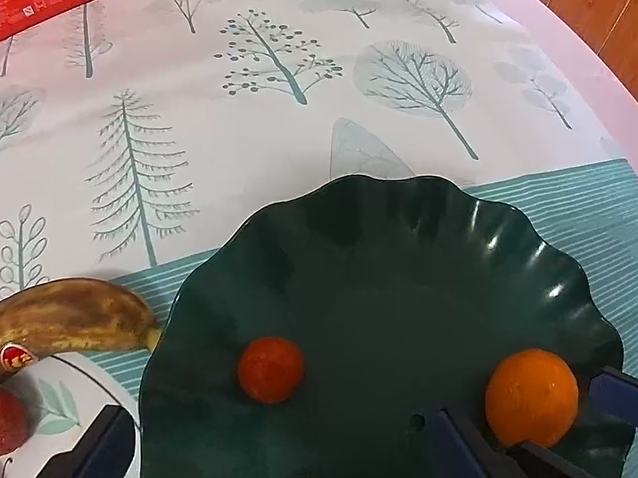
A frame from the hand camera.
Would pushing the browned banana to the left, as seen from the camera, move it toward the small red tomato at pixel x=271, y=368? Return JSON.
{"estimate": "no"}
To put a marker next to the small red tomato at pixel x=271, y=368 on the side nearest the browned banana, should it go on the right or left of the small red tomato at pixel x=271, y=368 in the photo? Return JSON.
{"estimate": "left"}
